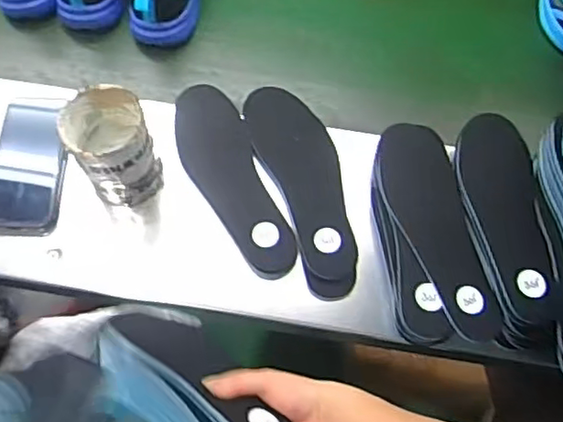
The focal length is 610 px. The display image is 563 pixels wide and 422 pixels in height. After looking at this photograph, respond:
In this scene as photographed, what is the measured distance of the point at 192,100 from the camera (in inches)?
27.97

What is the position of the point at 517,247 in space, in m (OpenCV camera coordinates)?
(0.238, 0.036, 0.622)

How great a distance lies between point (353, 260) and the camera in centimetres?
65.9

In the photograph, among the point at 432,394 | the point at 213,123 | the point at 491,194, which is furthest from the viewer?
the point at 432,394

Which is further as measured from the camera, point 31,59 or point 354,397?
point 31,59

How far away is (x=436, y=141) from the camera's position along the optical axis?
67.6 cm

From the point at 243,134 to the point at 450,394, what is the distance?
22.72 inches

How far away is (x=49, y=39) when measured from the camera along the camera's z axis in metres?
0.803

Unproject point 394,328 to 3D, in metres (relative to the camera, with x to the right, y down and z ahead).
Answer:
(0.113, 0.117, 0.620)

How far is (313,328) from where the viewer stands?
65.3cm

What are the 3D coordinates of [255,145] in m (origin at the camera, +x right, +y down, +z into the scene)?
(-0.030, -0.076, 0.699)

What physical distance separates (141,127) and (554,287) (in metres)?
0.430

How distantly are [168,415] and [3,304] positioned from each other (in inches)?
24.90

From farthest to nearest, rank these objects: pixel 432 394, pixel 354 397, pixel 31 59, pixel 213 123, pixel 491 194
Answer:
1. pixel 432 394
2. pixel 31 59
3. pixel 213 123
4. pixel 491 194
5. pixel 354 397

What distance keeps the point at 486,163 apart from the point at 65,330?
1.441 feet

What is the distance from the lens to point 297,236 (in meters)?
0.657

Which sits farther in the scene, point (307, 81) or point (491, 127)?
point (307, 81)

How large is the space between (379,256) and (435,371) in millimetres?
429

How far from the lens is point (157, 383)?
529mm

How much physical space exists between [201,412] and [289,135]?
1.082ft

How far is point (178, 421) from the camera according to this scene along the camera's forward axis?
0.520 metres

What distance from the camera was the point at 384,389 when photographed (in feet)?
3.563

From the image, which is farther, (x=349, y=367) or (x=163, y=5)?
(x=349, y=367)
